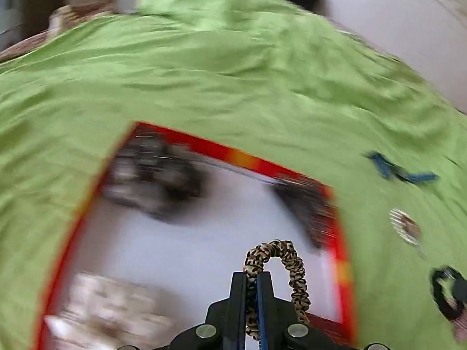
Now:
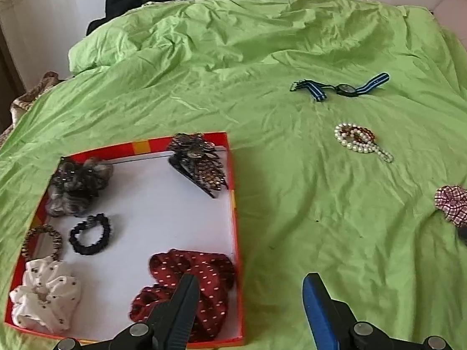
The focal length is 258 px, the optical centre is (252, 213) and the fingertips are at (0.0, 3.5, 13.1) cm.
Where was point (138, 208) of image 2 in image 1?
[238, 237]
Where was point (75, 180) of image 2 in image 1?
[174, 174]
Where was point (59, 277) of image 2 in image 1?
[145, 315]
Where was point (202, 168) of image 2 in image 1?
[317, 218]
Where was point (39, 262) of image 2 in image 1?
[111, 285]
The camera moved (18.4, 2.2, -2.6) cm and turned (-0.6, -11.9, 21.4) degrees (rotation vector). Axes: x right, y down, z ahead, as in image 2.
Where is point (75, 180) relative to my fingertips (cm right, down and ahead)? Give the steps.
Match in image 1: (174, 174)
Lens distortion: too large to triangulate
Depth ≈ 25.8 cm
Right of the camera ≈ -21.6 cm
Down from the camera ≈ -4.0 cm
Offset = (right, down, depth) - fingertips = (-21.6, -4.0, 25.8) - (0.0, 3.5, 13.1) = (-21.6, -7.5, 12.7) cm
Would the fingertips close on that exact spot? no
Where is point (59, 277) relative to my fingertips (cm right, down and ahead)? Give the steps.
Match in image 1: (145, 315)
Lens distortion: too large to triangulate
Depth ≈ 19.7 cm
Right of the camera ≈ -19.1 cm
Down from the camera ≈ 6.4 cm
Offset = (right, down, depth) - fingertips = (-19.1, 6.4, 19.7) - (0.0, 3.5, 13.1) = (-19.1, 2.9, 6.6) cm
Would the fingertips close on that exact spot? no
